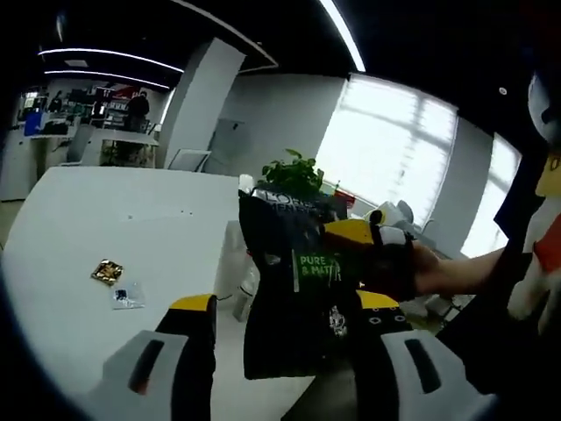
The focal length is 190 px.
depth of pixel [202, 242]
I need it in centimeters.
47.8 centimeters.
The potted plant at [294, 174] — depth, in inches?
39.2 inches.
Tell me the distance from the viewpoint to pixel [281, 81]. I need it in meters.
2.732 meters.
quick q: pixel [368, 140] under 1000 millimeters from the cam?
No.
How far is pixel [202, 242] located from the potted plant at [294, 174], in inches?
25.8 inches.
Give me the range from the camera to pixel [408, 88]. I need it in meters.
1.759 meters.
